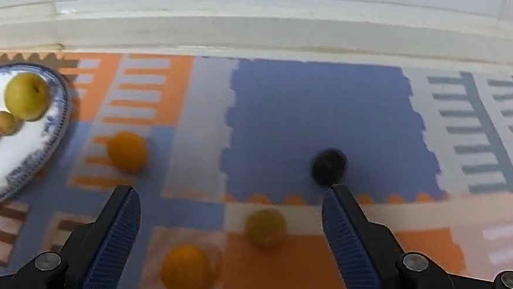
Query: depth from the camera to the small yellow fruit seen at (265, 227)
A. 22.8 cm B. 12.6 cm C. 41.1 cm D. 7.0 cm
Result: A
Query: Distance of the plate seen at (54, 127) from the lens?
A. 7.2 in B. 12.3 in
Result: B
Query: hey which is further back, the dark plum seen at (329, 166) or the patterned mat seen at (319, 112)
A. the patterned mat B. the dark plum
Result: A
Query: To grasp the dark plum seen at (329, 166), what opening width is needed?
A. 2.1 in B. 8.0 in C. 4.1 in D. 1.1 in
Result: D
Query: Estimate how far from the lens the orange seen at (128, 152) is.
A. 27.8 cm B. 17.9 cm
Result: A
